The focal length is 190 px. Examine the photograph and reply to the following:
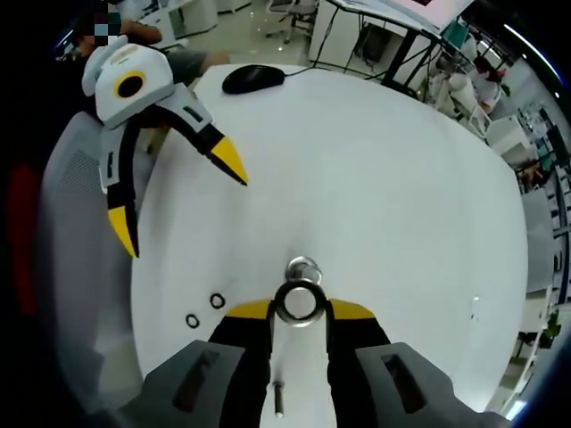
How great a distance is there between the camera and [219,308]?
0.19 metres

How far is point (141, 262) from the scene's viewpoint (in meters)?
0.19

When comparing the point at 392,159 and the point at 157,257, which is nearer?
the point at 157,257

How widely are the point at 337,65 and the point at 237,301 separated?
2.12 m

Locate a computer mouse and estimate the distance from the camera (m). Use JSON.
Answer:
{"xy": [252, 79], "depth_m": 0.250}

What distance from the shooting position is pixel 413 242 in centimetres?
23.0

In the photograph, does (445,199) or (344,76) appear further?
(344,76)

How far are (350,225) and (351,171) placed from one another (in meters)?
0.08

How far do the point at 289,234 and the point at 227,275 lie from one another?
88 millimetres

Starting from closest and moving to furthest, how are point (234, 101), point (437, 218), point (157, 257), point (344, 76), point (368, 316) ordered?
point (368, 316), point (157, 257), point (437, 218), point (234, 101), point (344, 76)

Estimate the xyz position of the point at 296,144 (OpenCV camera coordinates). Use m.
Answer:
(0.007, -0.104, 0.250)

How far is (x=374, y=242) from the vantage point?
22.6 cm

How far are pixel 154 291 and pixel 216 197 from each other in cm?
15.3

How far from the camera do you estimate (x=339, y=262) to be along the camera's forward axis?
0.22 metres

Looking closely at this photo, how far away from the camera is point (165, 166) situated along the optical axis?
0.23 m

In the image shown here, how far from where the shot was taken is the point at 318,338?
0.631ft

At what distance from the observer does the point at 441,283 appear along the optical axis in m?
0.22

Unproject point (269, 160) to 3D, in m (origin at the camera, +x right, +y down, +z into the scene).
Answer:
(-0.029, -0.077, 0.241)
